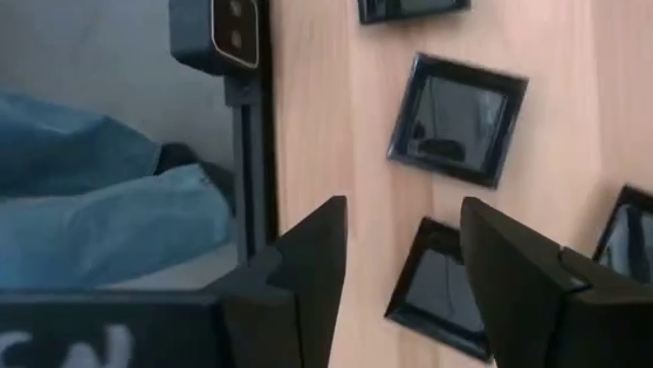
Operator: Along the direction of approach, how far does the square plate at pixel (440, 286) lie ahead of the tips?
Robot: roughly 3.1 in
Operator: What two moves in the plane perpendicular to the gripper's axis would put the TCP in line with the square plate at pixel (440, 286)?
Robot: right by 1.1 in, then down by 3.4 in
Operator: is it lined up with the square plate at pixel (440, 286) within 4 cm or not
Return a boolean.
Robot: false
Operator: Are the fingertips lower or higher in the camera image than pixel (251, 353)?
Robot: higher
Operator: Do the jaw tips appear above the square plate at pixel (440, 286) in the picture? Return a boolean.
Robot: true
